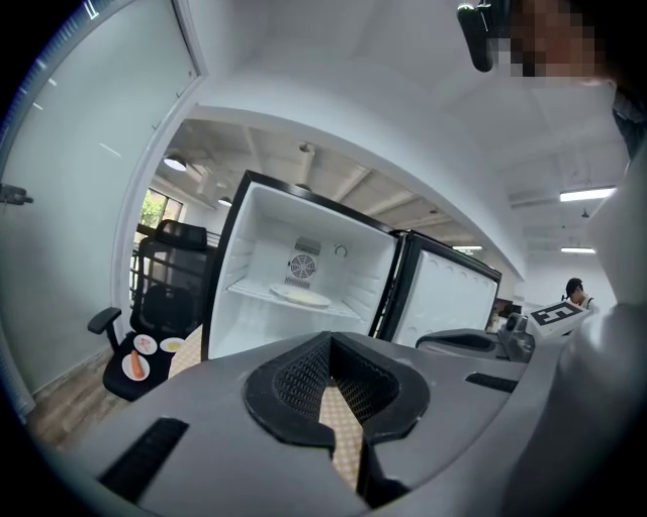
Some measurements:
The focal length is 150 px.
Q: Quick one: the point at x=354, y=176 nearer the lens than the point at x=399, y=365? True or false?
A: false
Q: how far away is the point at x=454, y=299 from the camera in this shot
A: 0.340 metres
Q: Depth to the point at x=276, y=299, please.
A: 0.351 metres
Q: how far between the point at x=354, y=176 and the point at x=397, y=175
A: 2.486 metres
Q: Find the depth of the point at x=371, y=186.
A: 3.646 metres
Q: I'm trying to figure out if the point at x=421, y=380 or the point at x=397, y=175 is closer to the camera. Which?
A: the point at x=421, y=380
